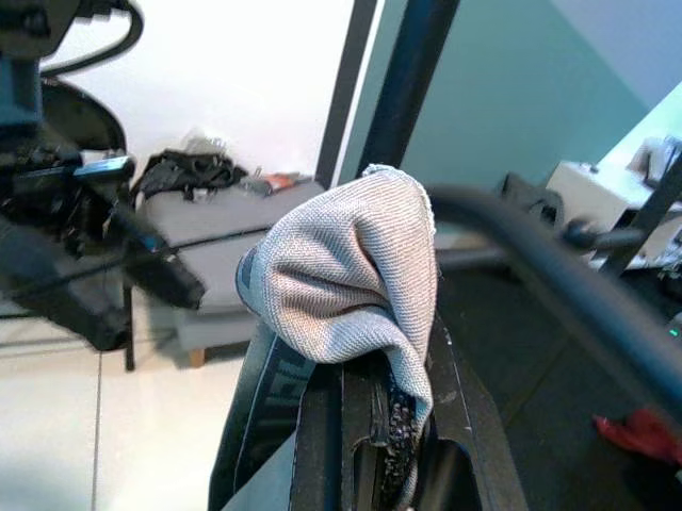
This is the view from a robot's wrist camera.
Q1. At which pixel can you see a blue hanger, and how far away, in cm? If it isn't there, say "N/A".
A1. N/A

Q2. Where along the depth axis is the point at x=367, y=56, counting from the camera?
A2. Roughly 121.3 centimeters.

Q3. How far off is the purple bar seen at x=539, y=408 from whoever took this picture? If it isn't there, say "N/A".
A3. N/A

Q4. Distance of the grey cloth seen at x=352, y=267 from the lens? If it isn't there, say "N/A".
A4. Roughly 7.2 centimeters.

